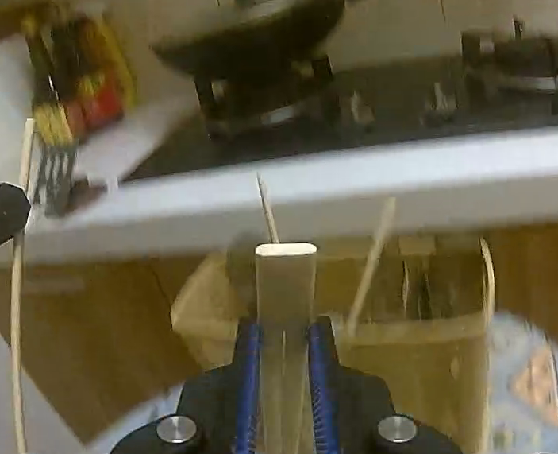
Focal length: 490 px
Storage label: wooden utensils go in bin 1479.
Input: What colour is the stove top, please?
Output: Black
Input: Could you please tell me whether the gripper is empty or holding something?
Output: The gripper is holding a flat, pale object.
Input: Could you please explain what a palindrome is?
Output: A palindrome is a word or phrase that reads the same forwards and backwards.
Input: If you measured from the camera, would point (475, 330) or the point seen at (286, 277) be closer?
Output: point seen at (286, 277)
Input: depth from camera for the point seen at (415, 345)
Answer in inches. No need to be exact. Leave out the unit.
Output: 9
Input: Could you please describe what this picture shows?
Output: A gripper holds a flat, pale wooden-looking object in a kitchen, with a tan container behind it and a pan on a stove above.
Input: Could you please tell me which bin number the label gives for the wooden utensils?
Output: Bin 1479
